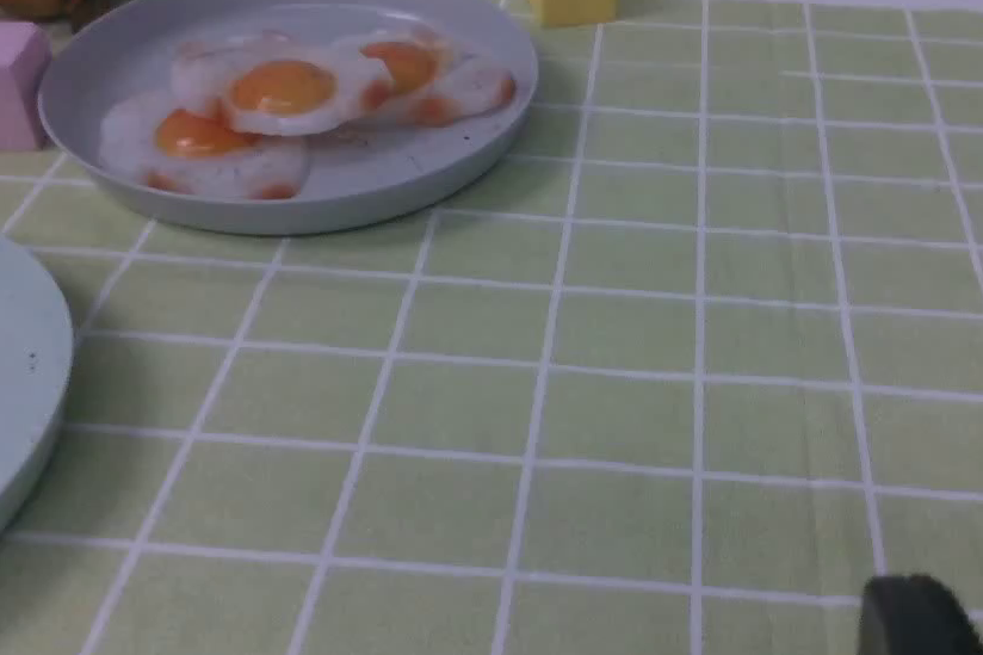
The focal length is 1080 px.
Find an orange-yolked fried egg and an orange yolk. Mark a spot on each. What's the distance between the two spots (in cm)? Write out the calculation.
Orange-yolked fried egg: pixel (172, 150), depth ≈ 39.8 cm
Orange yolk: pixel (284, 87), depth ≈ 40.3 cm
Difference across the image ≈ 4.7 cm
Depth difference = 40.3 - 39.8 = 0.5 cm
Straight-line distance = √(difference across the image² + depth difference²) = √(4.7² + 0.5²) = 4.7 cm
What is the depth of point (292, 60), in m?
0.426
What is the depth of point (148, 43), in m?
0.454
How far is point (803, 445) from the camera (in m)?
0.313
